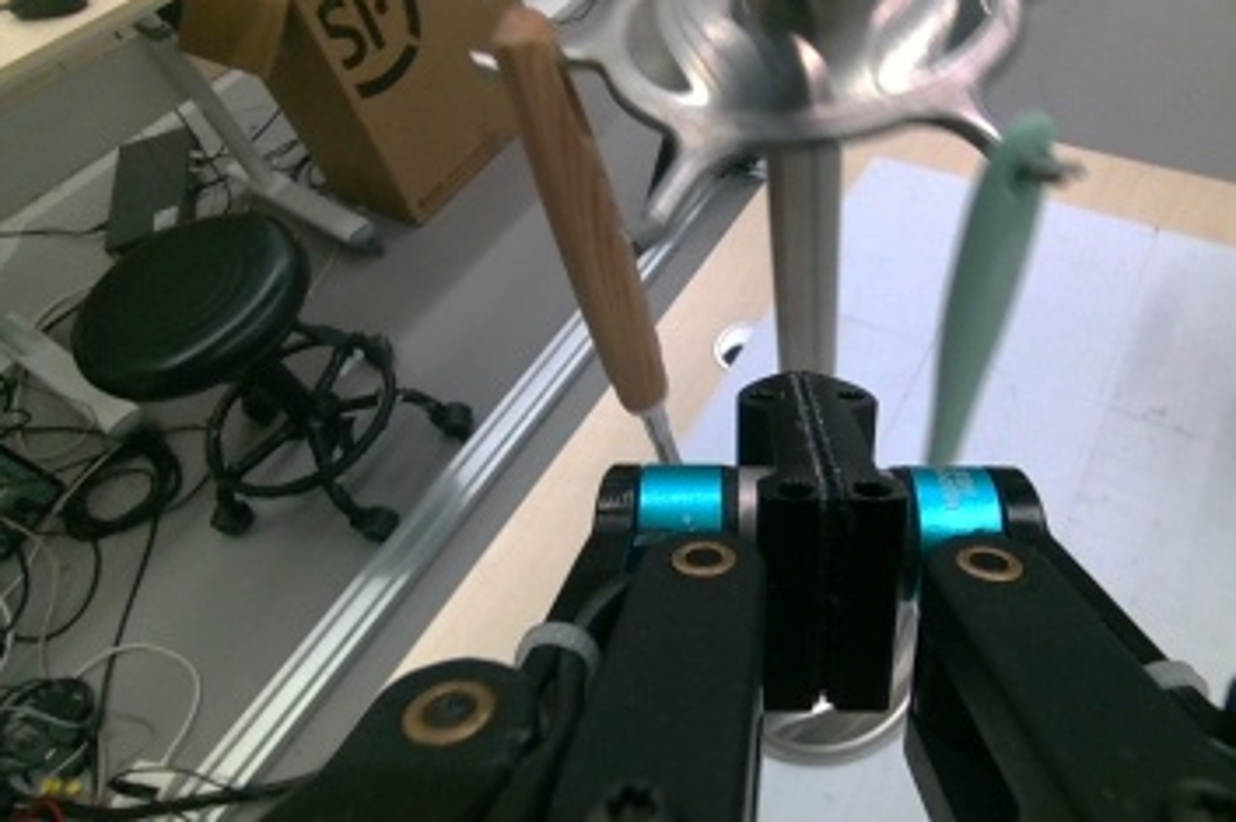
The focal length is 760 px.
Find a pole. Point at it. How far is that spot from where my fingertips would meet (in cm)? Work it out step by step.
Where the fingertips would meet: at (789, 451), depth ≈ 11.4 cm
Pole: at (800, 260), depth ≈ 20.0 cm
Forward = object depth − fingertip depth = 20.0 − 11.4 = 8.6 cm
Right of the fingertips ≈ 1.0 cm
Down from the fingertips ≈ -4.4 cm
Distance = √(forward² + right² + down²) = √(8.6² + 1.0² + (-4.4)²) = 9.7 cm
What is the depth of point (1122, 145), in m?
1.594
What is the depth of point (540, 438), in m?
1.354
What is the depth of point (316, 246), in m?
1.699
